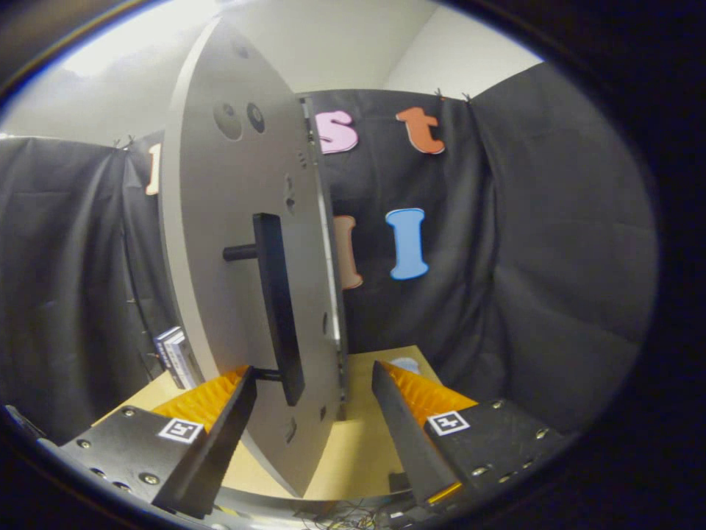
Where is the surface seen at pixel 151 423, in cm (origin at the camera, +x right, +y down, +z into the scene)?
(-7.4, 7.1, 4.6)

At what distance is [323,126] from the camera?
2.737ft

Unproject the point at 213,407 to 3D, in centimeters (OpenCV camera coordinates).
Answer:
(-6.2, 7.7, 8.0)

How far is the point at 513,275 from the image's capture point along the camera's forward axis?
0.839 m

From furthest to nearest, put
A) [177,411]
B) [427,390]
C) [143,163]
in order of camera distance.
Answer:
[143,163] > [427,390] > [177,411]

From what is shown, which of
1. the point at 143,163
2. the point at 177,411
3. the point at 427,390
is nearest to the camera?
the point at 177,411

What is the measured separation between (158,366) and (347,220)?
4.303 feet

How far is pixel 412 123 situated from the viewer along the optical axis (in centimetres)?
82.0

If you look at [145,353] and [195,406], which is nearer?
[195,406]

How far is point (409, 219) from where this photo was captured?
90.3cm

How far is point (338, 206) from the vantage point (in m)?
0.896

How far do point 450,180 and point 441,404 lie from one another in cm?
97.8

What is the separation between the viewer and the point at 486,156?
829mm

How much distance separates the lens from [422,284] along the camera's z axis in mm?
945

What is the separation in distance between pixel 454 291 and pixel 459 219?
13.06 inches

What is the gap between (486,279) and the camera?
93.5 cm

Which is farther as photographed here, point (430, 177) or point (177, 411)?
point (430, 177)

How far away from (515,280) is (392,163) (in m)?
0.728

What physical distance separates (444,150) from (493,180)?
9.96 inches

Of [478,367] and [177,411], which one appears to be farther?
[478,367]

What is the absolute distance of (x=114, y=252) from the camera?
2.427ft

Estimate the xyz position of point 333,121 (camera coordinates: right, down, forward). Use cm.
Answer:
(-5.1, -68.4, 83.1)

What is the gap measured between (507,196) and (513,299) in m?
0.469
